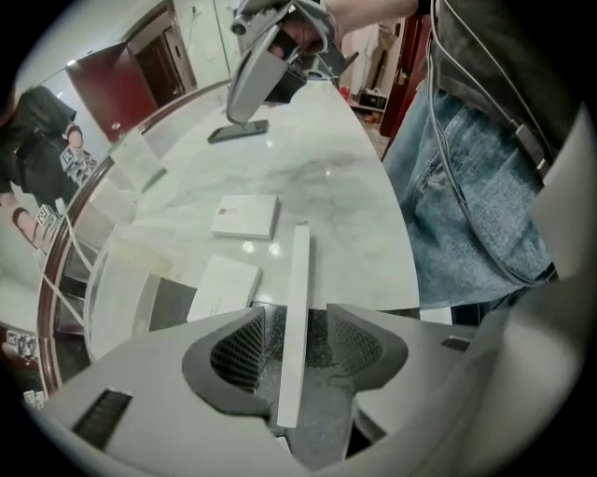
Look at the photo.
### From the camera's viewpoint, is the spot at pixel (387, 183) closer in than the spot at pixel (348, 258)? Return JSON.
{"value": false}

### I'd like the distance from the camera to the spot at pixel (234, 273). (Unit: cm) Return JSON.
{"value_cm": 13.9}

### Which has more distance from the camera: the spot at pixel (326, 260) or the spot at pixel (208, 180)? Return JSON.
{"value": "spot at pixel (208, 180)"}

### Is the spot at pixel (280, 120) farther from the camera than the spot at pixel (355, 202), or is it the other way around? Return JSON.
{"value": "spot at pixel (280, 120)"}

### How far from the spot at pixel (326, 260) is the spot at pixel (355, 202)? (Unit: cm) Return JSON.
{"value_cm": 9.4}

